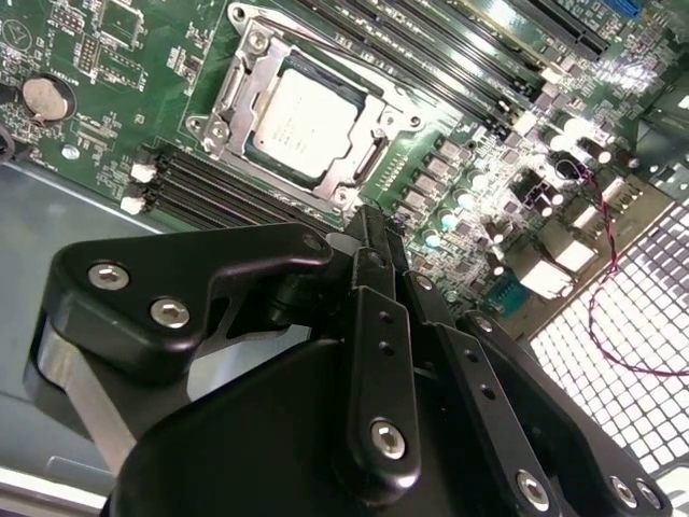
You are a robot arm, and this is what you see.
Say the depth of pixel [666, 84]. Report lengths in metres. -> about 0.200 m
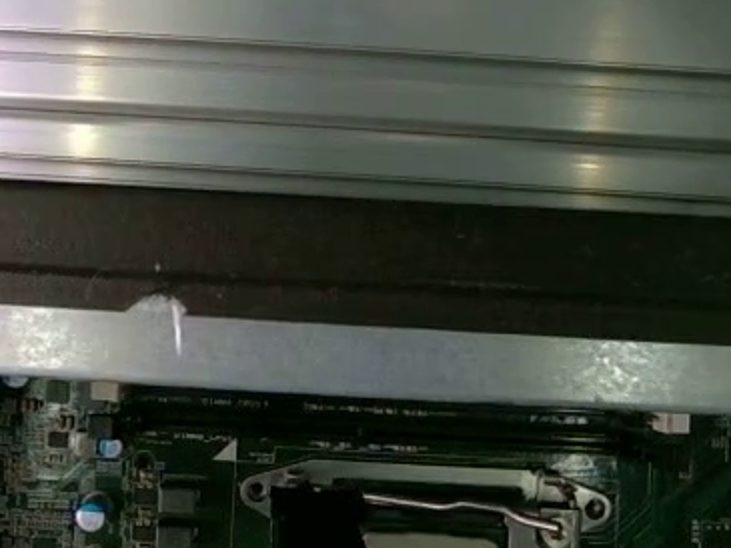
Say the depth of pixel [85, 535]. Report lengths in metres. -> about 0.218 m
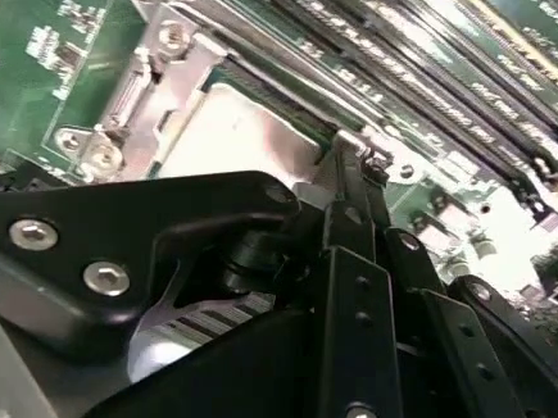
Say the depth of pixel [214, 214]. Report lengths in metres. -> about 0.097 m
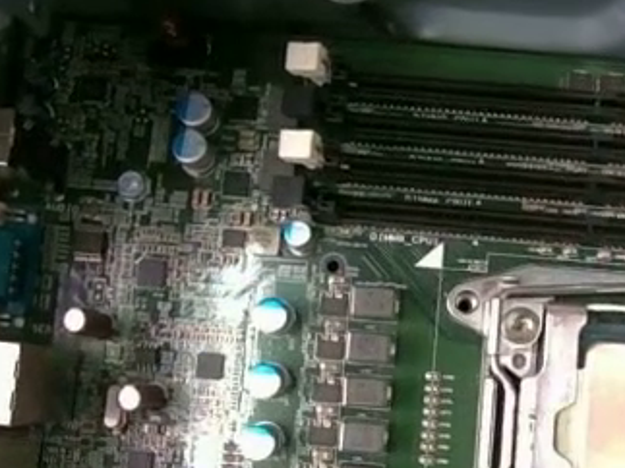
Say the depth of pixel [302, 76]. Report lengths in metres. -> about 0.179 m
